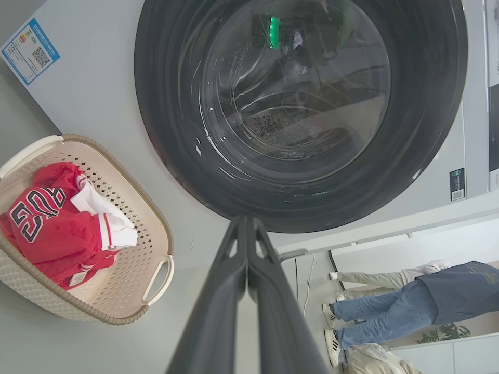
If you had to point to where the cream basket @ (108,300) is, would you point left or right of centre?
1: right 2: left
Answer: 2
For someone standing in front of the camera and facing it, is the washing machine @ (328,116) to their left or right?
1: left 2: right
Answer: 1
